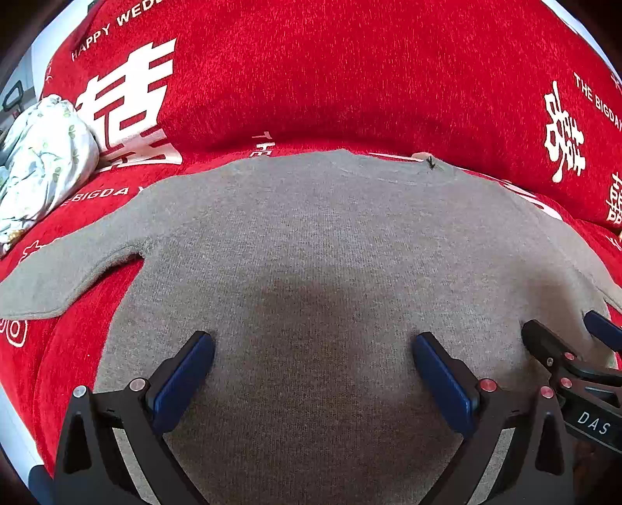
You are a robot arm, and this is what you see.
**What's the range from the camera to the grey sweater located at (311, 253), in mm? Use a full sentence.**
From the lens, the grey sweater located at (311, 253) is about 151 millimetres away.

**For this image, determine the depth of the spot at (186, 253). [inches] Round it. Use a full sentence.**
The spot at (186, 253) has a depth from the camera of 6 inches.

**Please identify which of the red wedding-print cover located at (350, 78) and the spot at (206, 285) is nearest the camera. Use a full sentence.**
In the depth comparison of the red wedding-print cover located at (350, 78) and the spot at (206, 285), the closer one is the spot at (206, 285).

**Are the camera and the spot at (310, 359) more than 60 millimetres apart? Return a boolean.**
True

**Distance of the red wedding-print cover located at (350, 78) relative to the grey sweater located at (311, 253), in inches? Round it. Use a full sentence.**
The real-world distance between the grey sweater located at (311, 253) and the red wedding-print cover located at (350, 78) is approximately 10 inches.

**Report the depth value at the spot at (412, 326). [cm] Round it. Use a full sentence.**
The spot at (412, 326) lies at roughly 11 centimetres from the camera.

